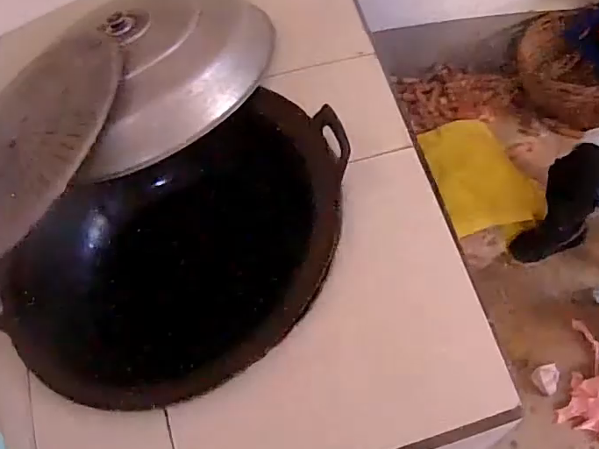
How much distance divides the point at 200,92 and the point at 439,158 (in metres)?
0.821

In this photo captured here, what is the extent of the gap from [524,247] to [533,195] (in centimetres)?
25.4

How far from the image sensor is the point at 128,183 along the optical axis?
83.7 cm

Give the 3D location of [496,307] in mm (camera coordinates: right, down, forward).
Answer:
(465, 193, 1205)

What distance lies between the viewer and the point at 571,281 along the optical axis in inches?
51.85

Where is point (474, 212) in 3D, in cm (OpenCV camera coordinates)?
(45.6, -3.6, 136.6)

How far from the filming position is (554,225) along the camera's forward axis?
117.5cm

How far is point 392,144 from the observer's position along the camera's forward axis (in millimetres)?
837

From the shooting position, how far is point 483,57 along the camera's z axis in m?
1.655

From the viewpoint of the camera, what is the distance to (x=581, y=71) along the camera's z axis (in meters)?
1.458

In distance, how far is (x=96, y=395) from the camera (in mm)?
683

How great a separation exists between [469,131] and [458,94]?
0.869 feet

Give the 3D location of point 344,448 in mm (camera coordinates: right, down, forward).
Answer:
(46, 264, 600)

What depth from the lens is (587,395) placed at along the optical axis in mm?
1137

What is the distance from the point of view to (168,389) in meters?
0.670
